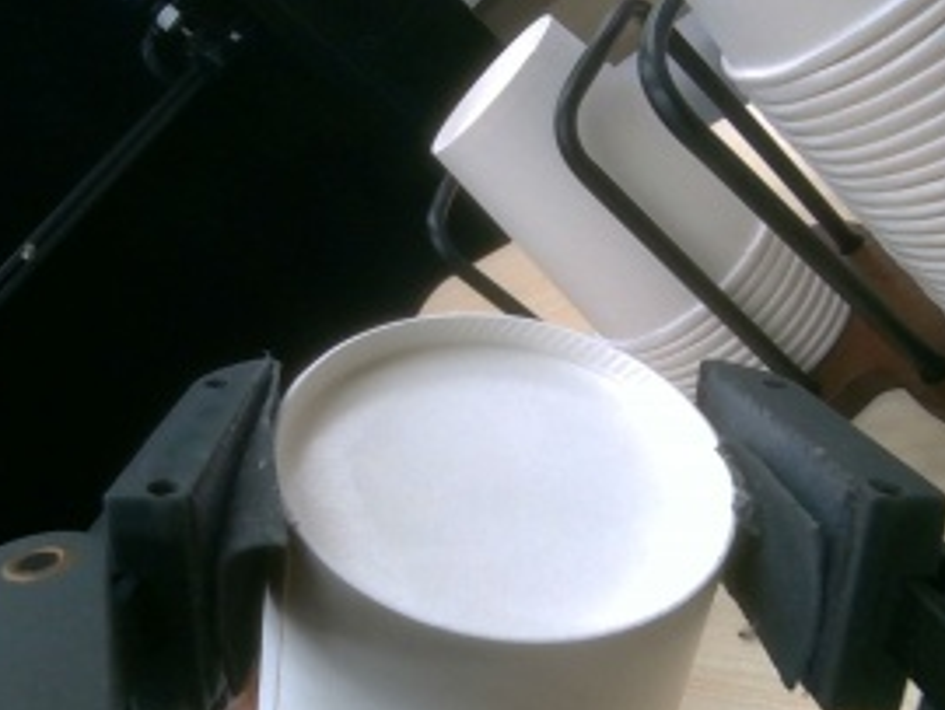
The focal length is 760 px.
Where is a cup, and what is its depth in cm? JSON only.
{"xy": [509, 519], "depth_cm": 8.2}
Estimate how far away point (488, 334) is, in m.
0.105
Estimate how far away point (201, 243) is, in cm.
124.1
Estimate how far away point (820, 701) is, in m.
0.075
